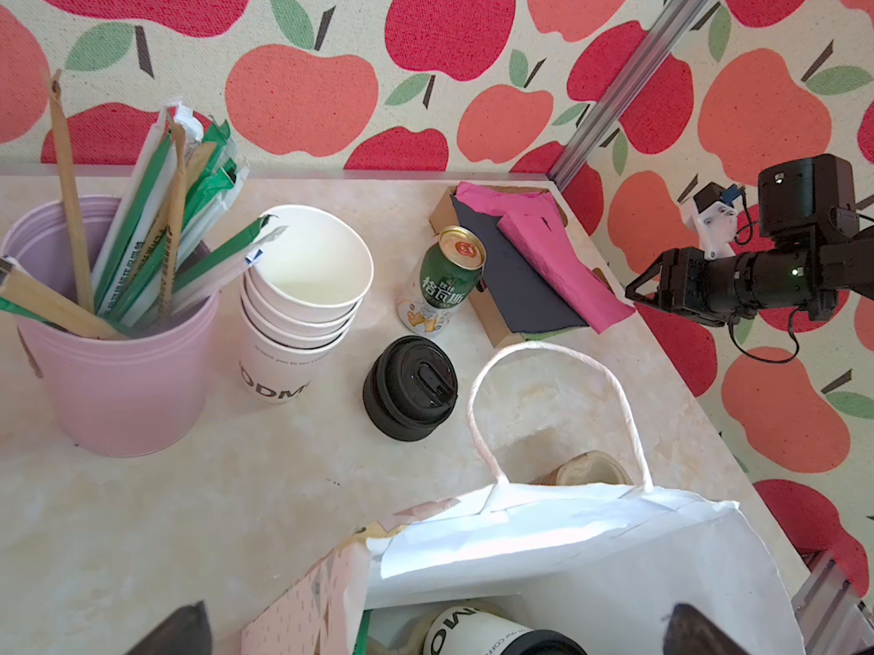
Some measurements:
Q: To open up the sideways distance to the pink cup, should the arm shift left or right as seen by the wrist camera?
A: Right.
Q: Is the gripper's horizontal pixel coordinate larger or smaller than the pink cup's, when x is measured from the right edge of the camera image?
A: Smaller.
